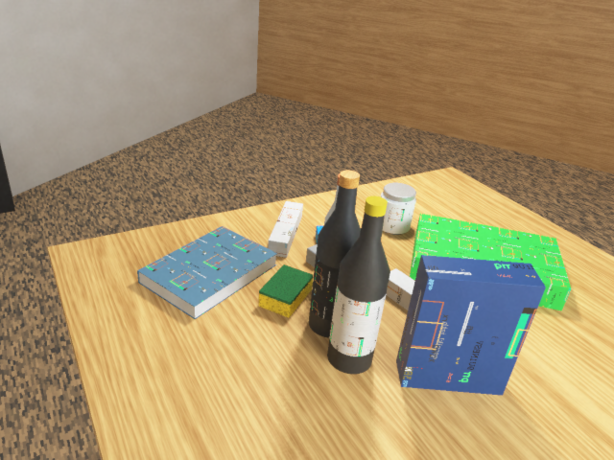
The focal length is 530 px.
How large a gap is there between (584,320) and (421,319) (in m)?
0.451

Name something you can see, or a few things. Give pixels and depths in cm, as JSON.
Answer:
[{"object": "sponge", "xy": [285, 290], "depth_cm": 97.8}, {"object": "bottle", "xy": [333, 253], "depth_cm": 84.5}, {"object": "book", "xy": [206, 270], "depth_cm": 102.2}]

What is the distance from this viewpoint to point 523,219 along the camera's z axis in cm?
137.6

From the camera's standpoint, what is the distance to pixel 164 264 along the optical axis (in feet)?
3.367

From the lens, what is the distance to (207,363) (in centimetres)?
85.6

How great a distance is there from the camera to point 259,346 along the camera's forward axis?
0.901 m

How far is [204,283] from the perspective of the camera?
98.8cm

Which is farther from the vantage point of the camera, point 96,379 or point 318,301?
point 318,301

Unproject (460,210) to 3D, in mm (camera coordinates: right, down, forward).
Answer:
(398, -51, 1393)

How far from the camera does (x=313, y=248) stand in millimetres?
1113

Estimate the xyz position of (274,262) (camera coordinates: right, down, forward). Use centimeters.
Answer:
(-6.8, 6.8, 110.4)

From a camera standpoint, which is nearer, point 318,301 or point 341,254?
point 341,254

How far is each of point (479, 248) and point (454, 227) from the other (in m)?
0.088

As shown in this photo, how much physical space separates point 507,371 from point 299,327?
34.6 cm

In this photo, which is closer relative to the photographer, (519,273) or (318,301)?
(519,273)

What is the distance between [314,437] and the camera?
75.5 cm

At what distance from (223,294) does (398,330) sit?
1.086ft

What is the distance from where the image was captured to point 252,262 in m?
1.061
